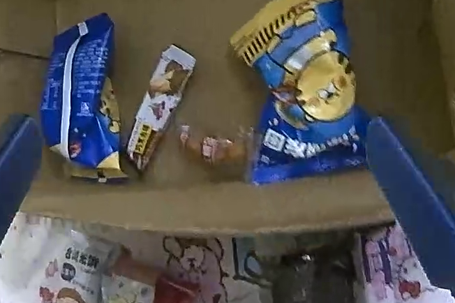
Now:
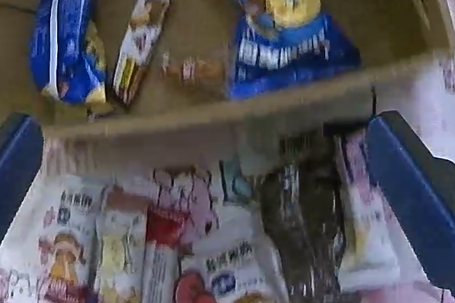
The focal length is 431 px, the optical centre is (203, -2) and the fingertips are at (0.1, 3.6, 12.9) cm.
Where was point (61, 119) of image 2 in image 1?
[69, 178]
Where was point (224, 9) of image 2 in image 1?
[251, 88]
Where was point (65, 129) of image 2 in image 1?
[74, 194]
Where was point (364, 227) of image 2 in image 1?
out of view
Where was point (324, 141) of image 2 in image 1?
[343, 234]
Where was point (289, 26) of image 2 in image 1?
[320, 119]
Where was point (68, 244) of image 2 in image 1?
[72, 301]
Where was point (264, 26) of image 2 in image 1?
[293, 116]
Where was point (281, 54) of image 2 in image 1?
[309, 147]
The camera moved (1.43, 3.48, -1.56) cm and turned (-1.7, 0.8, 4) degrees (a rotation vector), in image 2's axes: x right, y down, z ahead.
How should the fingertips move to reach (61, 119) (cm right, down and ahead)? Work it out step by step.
In image 1: (69, 178)
Lens distortion: too large to triangulate
Depth ≈ 30.5 cm
Right of the camera ≈ -10.8 cm
Down from the camera ≈ 9.2 cm
From the fingertips = (right, down, depth) - fingertips = (-10.8, 9.2, 30.5) - (0.1, 3.6, 12.9) = (-10.9, 5.6, 17.6) cm
Between the fingers? no
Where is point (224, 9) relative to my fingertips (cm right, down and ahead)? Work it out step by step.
In image 1: (251, 88)
Lens distortion: small
Without the rotation = (251, 88) rotated by (1.7, -0.8, -4) degrees = (250, 71)
Parallax in y = 71 - 9 = 62 px
Pixels from centre = 71 - (-2) = 73 px
Depth = (focal length × move down - pixels from centre × move ahead) / parallax = (431 × 3.48 - 73 × (-1.56)) / 62 = (1499.88 - (-113.88)) / 62 = 1613.76 / 62 = 26.0 cm
Right of the camera = (x - centre x) × depth / focal length = (224 - 203) × 26.0 / 431 = 1.3 cm
Down from the camera = (y - centre y) × depth / focal length = (9 - (-2)) × 26.0 / 431 = 0.7 cm
From the fingertips = (right, down, depth) - fingertips = (1.3, 0.7, 26.0) - (0.1, 3.6, 12.9) = (1.2, -2.9, 13.1) cm
Between the fingers? no
